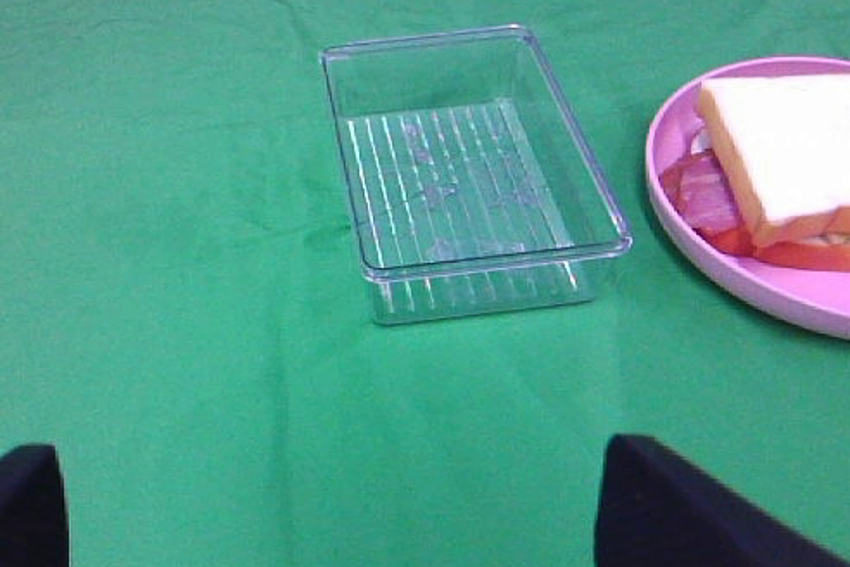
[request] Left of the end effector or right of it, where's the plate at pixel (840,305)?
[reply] To reach the plate, the hand has to go right.
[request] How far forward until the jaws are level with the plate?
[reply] Measured along the approach axis, the fingertips are short of the plate by 30.0 cm.
